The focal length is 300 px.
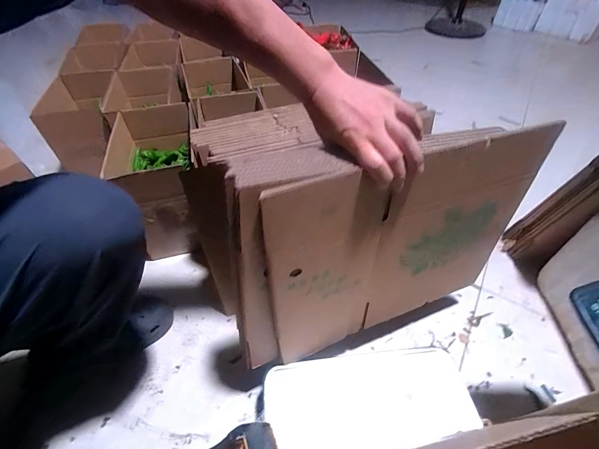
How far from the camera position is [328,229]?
357 millimetres

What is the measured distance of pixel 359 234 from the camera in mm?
384

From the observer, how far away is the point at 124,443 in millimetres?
524

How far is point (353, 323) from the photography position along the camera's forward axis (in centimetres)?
53.6

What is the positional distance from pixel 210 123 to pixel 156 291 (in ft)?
1.362

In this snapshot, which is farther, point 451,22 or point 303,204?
point 451,22

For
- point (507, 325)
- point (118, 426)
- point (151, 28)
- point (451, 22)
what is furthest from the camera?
point (451, 22)

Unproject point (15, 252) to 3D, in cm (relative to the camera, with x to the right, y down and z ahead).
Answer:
(-28.4, 2.8, 30.2)

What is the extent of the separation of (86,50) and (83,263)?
1.218 meters

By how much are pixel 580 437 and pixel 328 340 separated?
1.093 feet

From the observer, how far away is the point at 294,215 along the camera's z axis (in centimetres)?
32.5

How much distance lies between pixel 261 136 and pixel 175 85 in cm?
63.0

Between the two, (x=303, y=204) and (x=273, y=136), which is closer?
(x=303, y=204)

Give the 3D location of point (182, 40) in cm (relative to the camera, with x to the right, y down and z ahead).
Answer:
(-43.4, -68.2, 112.1)

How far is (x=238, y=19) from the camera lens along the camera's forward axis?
0.304 meters

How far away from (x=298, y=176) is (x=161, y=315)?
19.64 inches

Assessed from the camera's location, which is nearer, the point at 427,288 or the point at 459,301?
the point at 427,288

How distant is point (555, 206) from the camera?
683 millimetres

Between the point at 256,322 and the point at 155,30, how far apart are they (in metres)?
1.193

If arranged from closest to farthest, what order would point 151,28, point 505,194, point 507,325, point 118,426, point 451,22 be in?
point 505,194 → point 118,426 → point 507,325 → point 151,28 → point 451,22

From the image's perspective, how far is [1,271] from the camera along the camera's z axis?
0.299 meters

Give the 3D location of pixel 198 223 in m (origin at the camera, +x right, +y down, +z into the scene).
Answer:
(-0.178, -0.001, 0.533)

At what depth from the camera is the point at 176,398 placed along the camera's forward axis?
0.574 meters
